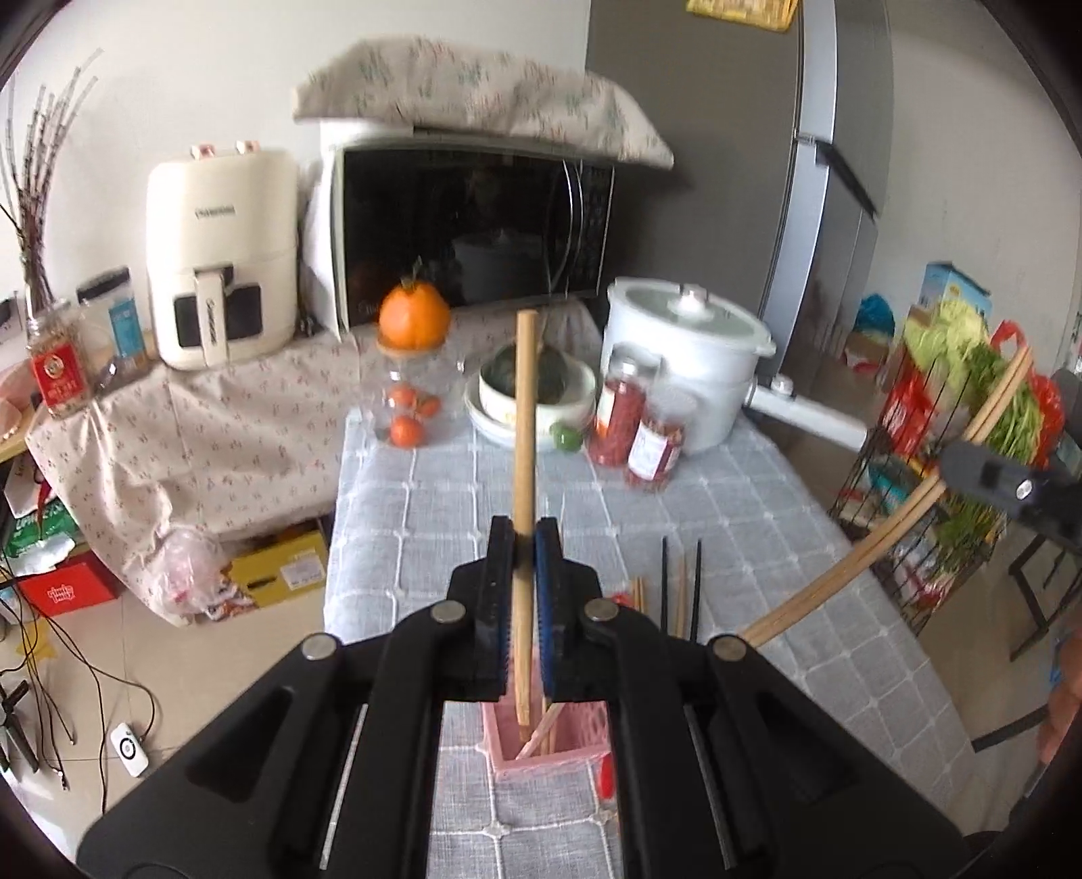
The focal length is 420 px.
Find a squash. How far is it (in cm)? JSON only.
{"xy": [414, 316], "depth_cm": 41.7}
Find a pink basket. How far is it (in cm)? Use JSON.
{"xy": [580, 727], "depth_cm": 22.6}
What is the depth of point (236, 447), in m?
0.490
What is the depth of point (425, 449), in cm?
49.7
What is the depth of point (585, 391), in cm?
51.4
